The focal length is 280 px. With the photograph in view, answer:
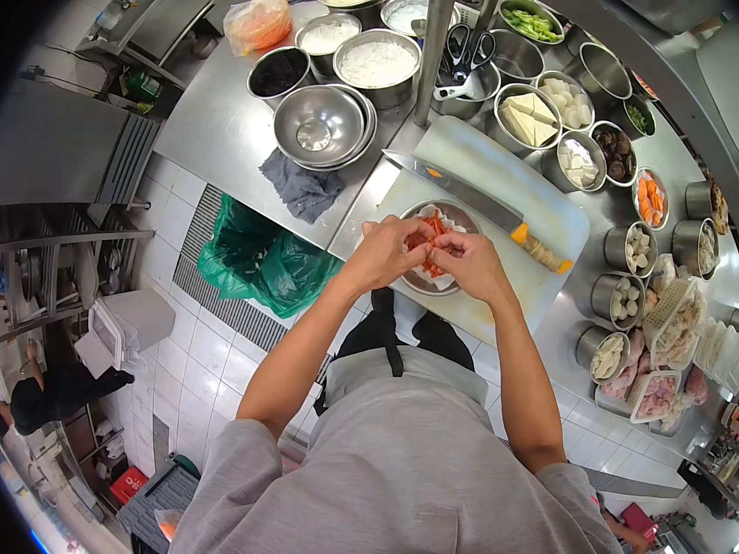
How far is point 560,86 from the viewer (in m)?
0.397

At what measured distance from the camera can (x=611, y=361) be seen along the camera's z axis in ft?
1.419

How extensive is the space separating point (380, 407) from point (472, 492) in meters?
0.183

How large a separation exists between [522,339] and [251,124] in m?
0.680

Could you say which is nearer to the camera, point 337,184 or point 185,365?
point 337,184

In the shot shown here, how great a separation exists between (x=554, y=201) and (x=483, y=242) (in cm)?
24.7

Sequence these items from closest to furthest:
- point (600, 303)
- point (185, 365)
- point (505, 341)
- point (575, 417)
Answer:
point (505, 341), point (600, 303), point (575, 417), point (185, 365)

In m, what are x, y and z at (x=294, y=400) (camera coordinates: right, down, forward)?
(-0.103, 0.164, 0.347)

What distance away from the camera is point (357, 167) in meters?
0.561

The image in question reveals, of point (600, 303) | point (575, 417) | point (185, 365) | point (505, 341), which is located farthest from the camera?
point (185, 365)

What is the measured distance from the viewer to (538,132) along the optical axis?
0.391 meters

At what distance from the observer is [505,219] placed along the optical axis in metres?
0.469

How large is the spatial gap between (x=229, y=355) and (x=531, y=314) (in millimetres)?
1704

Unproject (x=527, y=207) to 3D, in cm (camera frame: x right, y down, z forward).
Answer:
(29.3, -13.5, 46.2)

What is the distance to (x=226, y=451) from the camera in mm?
242

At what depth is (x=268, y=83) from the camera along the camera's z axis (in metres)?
0.476

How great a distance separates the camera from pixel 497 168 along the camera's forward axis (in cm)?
46.1

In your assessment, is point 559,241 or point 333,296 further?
point 559,241

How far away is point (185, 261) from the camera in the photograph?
1.575 meters

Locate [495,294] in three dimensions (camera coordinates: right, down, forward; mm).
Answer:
(164, 22, 345)

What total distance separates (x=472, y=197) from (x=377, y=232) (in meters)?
0.218

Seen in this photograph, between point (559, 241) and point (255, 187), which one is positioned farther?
point (255, 187)

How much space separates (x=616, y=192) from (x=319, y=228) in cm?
69.0
